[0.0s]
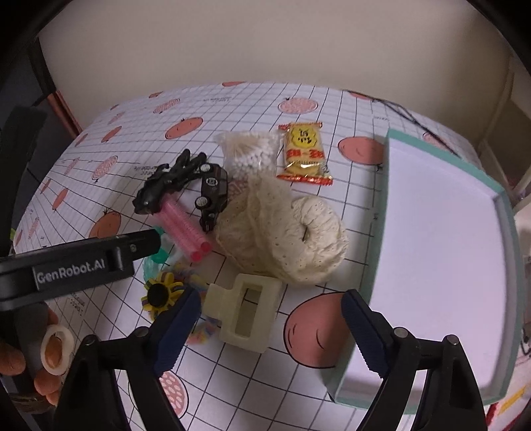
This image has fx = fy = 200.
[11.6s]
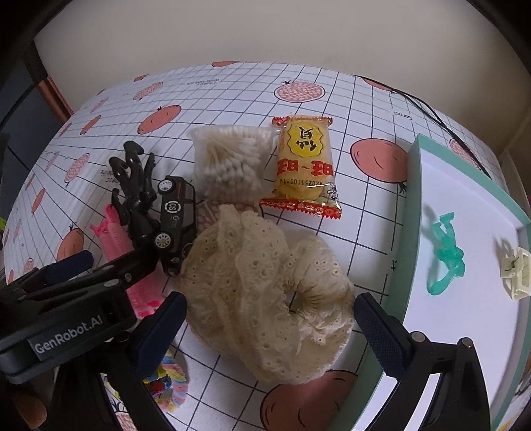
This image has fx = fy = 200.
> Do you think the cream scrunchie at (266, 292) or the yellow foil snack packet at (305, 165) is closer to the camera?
The cream scrunchie
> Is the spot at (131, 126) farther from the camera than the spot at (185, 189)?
Yes
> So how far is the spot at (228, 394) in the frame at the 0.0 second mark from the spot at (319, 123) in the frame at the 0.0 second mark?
12.0 in
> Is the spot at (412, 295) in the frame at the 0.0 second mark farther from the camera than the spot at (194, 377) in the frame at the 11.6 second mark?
Yes
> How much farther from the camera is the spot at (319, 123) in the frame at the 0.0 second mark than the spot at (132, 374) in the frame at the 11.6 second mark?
7.3 in
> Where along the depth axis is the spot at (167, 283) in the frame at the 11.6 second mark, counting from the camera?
5.3 in
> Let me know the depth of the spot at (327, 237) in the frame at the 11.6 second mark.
5.5 in
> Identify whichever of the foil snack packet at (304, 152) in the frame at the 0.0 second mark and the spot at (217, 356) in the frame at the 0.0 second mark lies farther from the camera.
The foil snack packet at (304, 152) in the frame at the 0.0 second mark
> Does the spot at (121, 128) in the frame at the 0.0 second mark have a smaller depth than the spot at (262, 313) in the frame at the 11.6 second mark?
No
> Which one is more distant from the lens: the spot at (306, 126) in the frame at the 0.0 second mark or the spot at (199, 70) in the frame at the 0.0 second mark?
The spot at (199, 70) in the frame at the 0.0 second mark
